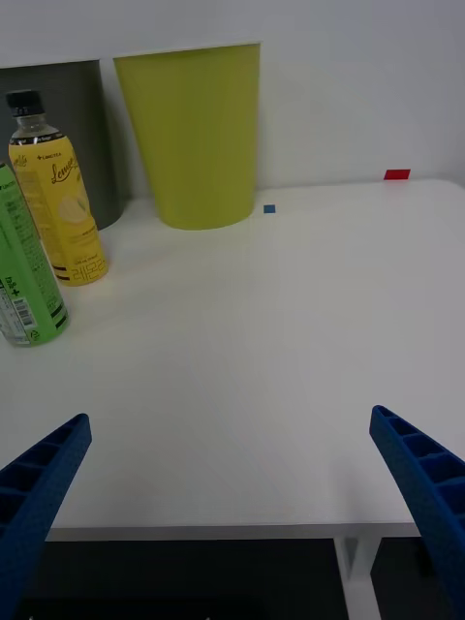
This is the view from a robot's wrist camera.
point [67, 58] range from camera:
59.9 cm.
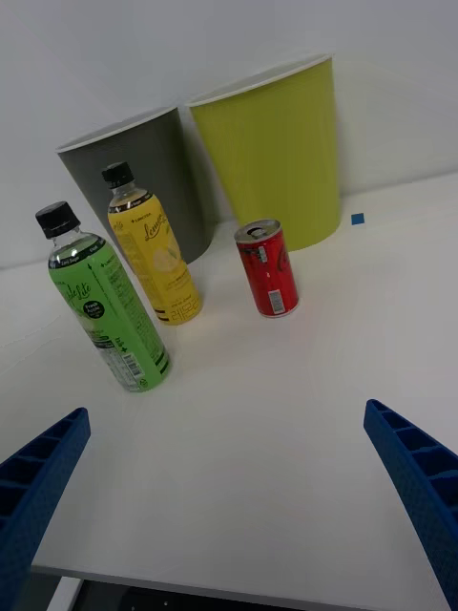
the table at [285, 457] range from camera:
29.8 cm.
